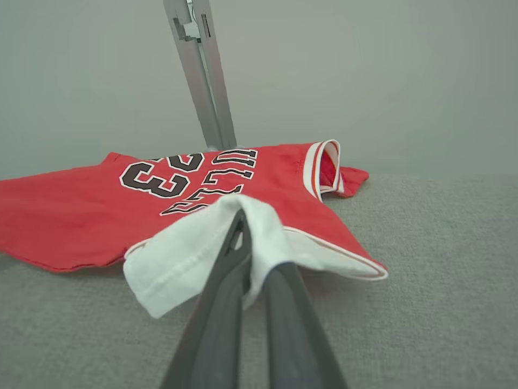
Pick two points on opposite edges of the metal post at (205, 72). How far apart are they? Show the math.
Physical size ≈ 7.6 cm
Opposite edges: (185, 76), (222, 69)
Apparent size = √((222 − 185)² + (76 − 69)²) = 38 px
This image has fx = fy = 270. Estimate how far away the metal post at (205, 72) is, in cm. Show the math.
Depth = focal length × physical size ÷ apparent size = 270 × 7.6 ÷ 38 = 54.0 cm
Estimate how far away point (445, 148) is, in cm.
50.1
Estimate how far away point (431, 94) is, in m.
0.445
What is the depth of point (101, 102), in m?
0.608
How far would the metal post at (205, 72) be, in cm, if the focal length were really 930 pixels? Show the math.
Depth = focal length × physical size ÷ apparent size = 930 × 7.6 ÷ 38 = 186.0 cm
